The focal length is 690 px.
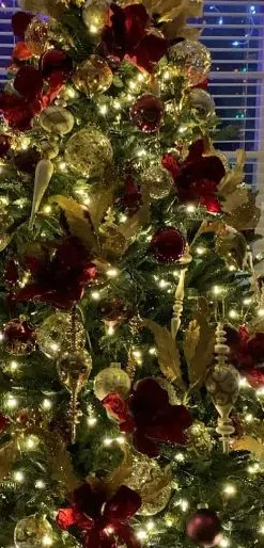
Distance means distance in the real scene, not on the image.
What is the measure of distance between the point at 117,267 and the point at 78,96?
461mm

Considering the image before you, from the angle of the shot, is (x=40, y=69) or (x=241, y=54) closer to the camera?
(x=40, y=69)

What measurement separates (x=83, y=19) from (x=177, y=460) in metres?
1.12

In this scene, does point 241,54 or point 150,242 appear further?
point 241,54

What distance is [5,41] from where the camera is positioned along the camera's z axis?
2794mm

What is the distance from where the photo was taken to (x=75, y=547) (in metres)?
1.76

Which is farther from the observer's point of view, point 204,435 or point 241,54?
point 241,54

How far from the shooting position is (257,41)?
2869 millimetres

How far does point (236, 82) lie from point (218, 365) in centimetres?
168

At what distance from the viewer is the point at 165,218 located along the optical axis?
179 centimetres

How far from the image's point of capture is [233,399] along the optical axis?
1578 mm

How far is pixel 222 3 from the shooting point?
283cm

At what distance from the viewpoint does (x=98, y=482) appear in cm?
157

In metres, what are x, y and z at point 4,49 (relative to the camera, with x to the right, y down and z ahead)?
(-0.52, -0.92, 2.80)

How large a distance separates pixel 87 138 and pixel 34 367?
609 millimetres

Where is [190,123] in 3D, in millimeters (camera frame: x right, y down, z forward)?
(155, -400, 1833)

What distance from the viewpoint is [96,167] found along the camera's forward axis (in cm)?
165

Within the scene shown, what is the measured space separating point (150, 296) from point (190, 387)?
0.28 metres

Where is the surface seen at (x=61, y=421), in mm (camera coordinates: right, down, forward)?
(-179, 376, 1734)

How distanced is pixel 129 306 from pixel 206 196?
341 millimetres

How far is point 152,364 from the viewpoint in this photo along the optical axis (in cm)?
177
